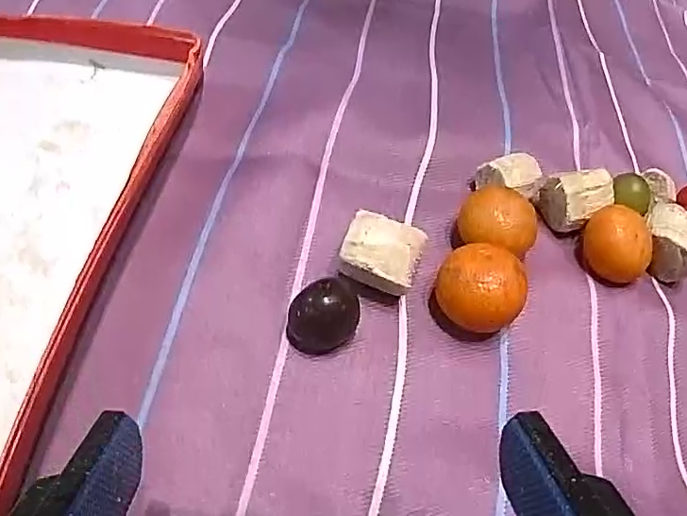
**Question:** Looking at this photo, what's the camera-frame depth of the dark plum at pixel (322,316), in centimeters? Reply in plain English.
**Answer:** From where the picture was taken, the dark plum at pixel (322,316) is about 21 cm away.

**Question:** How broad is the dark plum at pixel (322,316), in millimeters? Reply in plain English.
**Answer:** Side to side, the width of the dark plum at pixel (322,316) is about 27 mm.

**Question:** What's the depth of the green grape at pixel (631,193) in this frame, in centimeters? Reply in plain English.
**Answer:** The distance between the lens and the green grape at pixel (631,193) is 26 cm.

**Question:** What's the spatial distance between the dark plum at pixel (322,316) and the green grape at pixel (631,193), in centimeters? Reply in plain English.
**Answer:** The green grape at pixel (631,193) lies at a distance from the dark plum at pixel (322,316) of about 17 cm.

